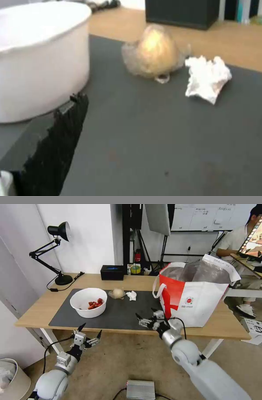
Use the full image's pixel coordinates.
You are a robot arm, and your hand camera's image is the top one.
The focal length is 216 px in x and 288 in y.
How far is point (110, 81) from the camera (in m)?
0.405
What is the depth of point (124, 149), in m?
0.283
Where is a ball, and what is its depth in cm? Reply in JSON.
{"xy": [153, 51], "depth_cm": 37.7}
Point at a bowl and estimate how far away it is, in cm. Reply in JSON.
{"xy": [18, 58], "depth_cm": 25.6}
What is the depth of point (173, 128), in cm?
30.9
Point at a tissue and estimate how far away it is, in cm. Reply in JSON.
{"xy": [208, 78], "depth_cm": 35.3}
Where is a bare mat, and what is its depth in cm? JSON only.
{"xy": [167, 172], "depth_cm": 25.4}
